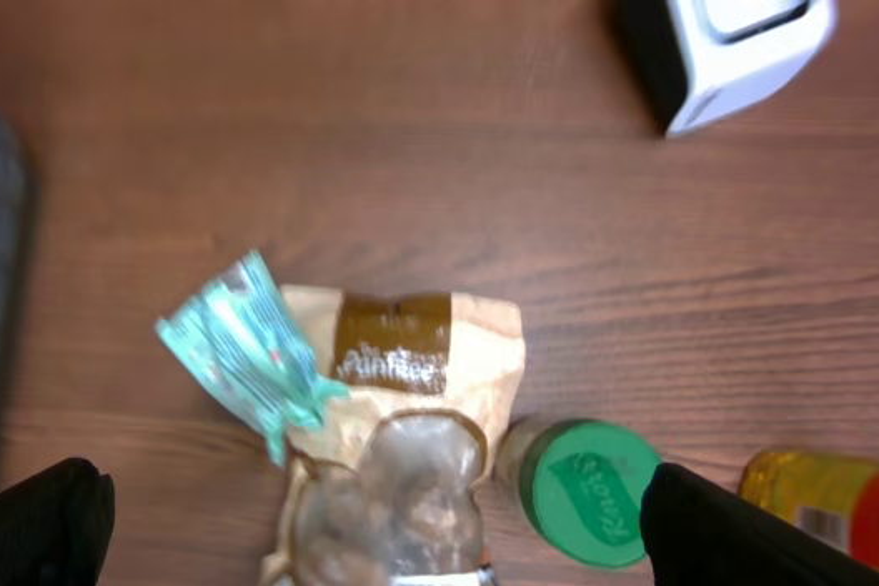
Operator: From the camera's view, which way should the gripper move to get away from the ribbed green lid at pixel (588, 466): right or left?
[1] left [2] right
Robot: [1] left
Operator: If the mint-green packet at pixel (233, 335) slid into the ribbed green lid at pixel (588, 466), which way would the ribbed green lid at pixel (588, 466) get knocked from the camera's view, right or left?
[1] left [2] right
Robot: [2] right
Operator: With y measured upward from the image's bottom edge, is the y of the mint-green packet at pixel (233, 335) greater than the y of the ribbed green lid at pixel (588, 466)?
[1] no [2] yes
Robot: [2] yes
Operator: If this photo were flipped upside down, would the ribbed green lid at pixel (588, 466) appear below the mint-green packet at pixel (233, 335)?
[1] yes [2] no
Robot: [2] no
